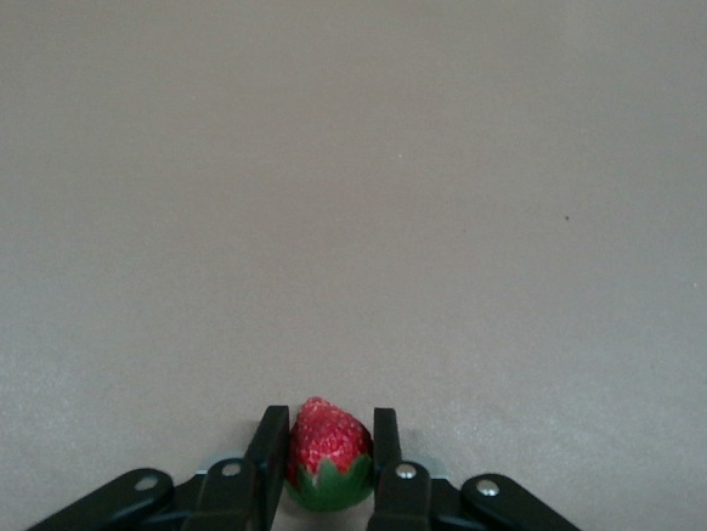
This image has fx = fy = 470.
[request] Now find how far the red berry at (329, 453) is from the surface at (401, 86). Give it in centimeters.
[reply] about 19.3 centimeters
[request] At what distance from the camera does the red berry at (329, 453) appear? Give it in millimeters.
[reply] about 137 millimeters
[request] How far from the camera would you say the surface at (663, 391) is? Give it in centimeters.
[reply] about 18.8 centimeters
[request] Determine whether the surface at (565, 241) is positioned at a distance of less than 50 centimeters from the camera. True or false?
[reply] true
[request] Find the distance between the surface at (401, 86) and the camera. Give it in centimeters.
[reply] about 25.3 centimeters
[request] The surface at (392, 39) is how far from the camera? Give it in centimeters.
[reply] about 27.1 centimeters
